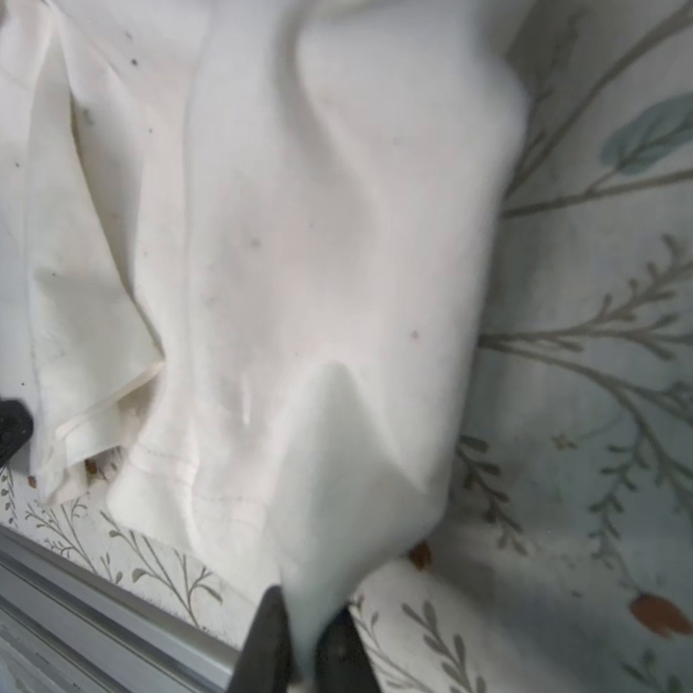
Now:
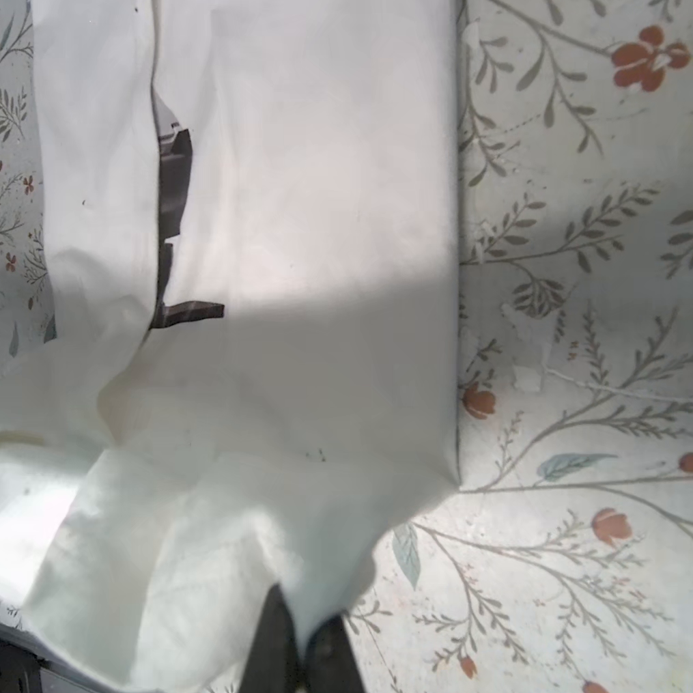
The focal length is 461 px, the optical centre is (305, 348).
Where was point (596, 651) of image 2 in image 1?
[673, 539]
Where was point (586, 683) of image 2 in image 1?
[640, 596]
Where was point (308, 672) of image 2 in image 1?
on the gripper
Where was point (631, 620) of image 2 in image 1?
out of view
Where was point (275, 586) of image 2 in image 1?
on the gripper
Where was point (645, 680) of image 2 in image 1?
out of view
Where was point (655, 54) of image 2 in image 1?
out of view
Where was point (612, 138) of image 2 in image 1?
out of view
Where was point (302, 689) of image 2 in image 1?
on the gripper
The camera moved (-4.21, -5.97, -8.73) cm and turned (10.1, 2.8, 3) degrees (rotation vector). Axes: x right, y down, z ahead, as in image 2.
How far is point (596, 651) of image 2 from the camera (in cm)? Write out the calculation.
In image 1: (673, 539)
Lens distortion: small, but non-square pixels can throw off triangulation
Depth by eye ≈ 16.2 cm
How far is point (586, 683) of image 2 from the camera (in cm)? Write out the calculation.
In image 1: (640, 596)
Lens distortion: small, but non-square pixels can throw off triangulation
Depth by eye ≈ 16.4 cm
